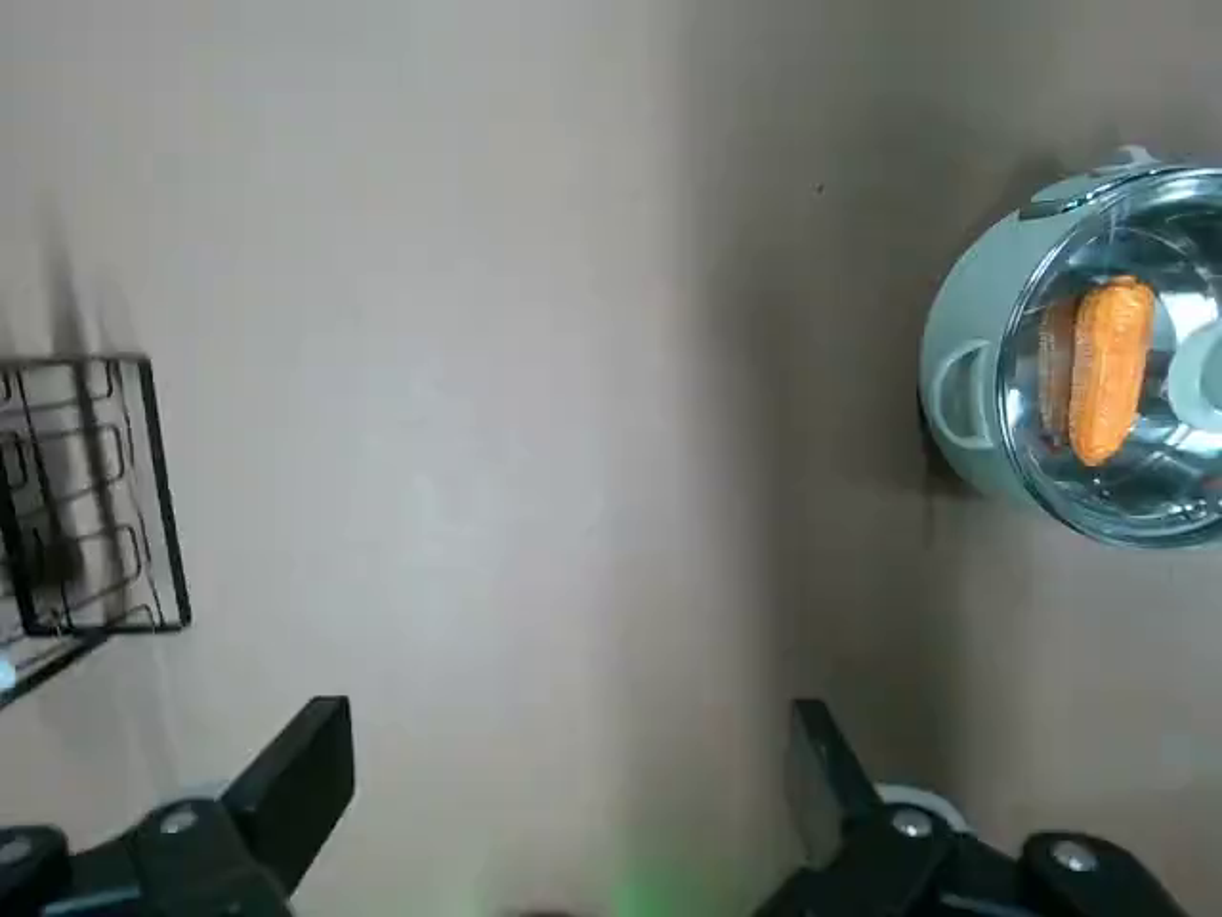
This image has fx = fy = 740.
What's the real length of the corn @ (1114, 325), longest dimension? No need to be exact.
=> 13 cm
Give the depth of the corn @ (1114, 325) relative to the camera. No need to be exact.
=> 50 cm
